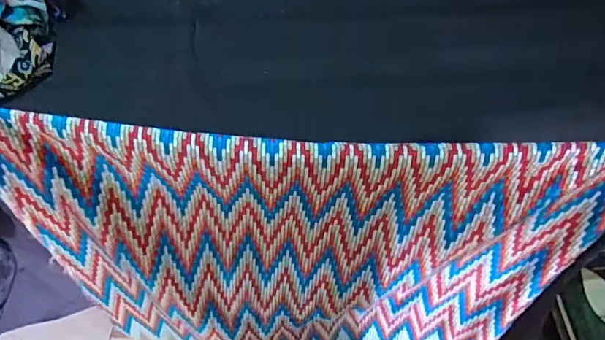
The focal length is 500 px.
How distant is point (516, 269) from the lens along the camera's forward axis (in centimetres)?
47.5

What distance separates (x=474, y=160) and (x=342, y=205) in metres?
0.11

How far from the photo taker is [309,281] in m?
0.49

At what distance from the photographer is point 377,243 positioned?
43.6 centimetres

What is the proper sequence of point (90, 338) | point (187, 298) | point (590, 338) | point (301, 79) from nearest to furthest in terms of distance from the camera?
point (187, 298) < point (301, 79) < point (590, 338) < point (90, 338)

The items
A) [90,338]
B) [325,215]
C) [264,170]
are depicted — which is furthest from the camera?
[90,338]

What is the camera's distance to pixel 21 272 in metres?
1.01

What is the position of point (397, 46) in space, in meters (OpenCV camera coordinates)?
(0.125, -0.165, 0.693)

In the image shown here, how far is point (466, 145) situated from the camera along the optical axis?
37.0cm

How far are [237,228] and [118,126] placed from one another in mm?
145

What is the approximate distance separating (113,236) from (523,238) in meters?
0.35

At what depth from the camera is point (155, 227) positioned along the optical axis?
437 mm

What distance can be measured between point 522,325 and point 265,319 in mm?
612

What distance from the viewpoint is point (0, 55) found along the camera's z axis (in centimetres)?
59.9

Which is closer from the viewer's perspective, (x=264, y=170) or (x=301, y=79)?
(x=264, y=170)

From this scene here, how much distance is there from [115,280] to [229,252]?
137 mm

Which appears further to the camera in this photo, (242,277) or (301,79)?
(301,79)

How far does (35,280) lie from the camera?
3.420ft

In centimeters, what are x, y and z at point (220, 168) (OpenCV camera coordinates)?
(-6.1, -0.1, 36.8)

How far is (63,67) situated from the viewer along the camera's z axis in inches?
24.96

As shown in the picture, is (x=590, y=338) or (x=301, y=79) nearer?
(x=301, y=79)

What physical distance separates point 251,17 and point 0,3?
32.0 centimetres

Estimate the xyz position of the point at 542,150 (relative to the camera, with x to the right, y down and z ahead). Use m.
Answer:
(0.167, -0.013, 0.365)
